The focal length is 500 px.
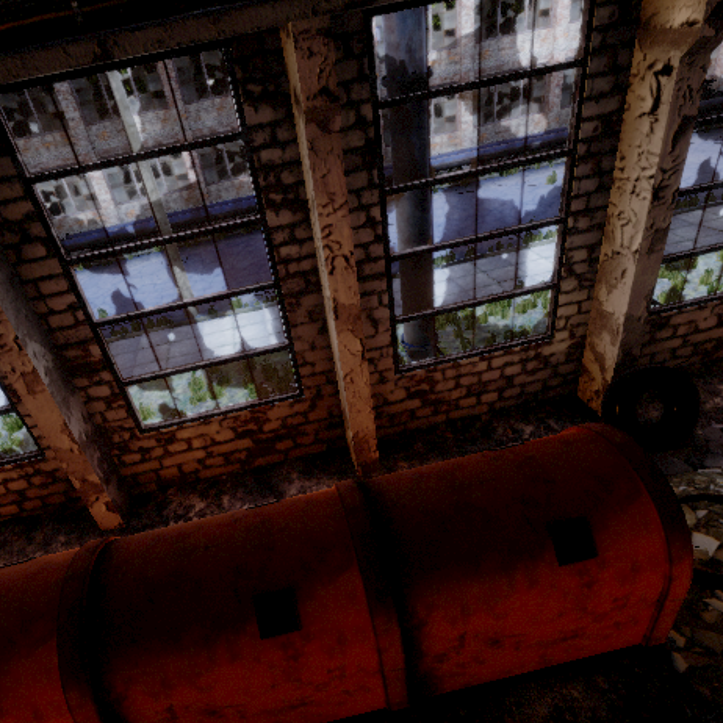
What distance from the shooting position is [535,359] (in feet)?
30.9

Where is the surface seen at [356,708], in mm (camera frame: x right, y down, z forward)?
(-71, 3837, 5308)

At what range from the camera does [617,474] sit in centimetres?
546

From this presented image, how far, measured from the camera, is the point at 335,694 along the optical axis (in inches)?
199

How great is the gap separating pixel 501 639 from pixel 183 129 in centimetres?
2432

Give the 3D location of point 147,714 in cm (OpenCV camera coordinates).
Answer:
(-211, 349, 452)

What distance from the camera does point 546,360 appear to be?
9485 mm

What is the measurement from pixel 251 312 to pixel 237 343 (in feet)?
6.64

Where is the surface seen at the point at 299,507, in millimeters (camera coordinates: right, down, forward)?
(-703, 1635, 5428)

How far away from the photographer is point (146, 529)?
7934 millimetres

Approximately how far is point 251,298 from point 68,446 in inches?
418

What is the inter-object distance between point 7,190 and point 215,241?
17709 millimetres

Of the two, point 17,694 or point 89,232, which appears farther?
point 89,232

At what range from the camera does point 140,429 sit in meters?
8.11

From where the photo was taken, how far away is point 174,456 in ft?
27.9

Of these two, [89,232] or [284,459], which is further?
[89,232]

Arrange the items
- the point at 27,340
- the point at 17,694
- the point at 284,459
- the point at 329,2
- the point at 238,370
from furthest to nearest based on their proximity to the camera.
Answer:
the point at 238,370
the point at 284,459
the point at 27,340
the point at 329,2
the point at 17,694

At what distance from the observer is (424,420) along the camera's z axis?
31.2 feet

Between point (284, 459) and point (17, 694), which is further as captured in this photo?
point (284, 459)

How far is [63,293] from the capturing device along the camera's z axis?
6724mm

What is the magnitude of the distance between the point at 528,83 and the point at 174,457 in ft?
122

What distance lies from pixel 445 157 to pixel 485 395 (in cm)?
1861

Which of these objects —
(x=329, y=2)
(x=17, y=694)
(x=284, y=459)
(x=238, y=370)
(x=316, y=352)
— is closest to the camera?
(x=17, y=694)
